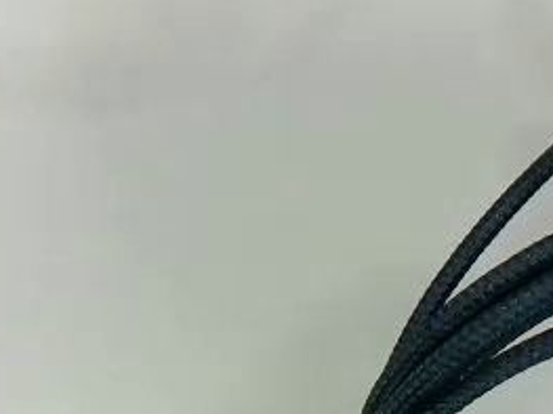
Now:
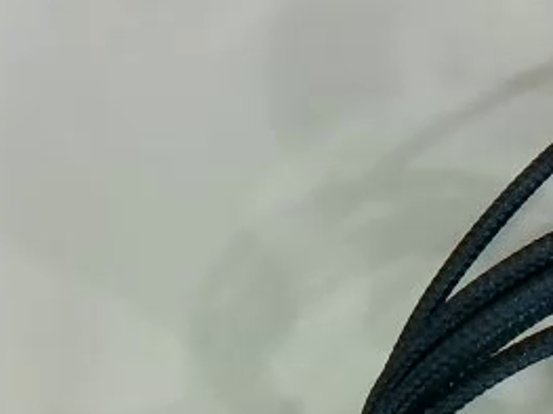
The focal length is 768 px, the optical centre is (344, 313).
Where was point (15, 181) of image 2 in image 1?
out of view
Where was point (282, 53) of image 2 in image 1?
out of view
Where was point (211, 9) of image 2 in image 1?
out of view
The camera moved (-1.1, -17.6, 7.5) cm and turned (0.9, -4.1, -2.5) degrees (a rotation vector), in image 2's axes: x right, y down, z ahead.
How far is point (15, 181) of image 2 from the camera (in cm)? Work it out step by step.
In image 1: out of view, so can't triangulate
Depth by eye ≈ 16.6 cm
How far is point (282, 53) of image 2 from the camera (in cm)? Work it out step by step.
In image 1: out of view, so can't triangulate
Depth by eye ≈ 15.8 cm
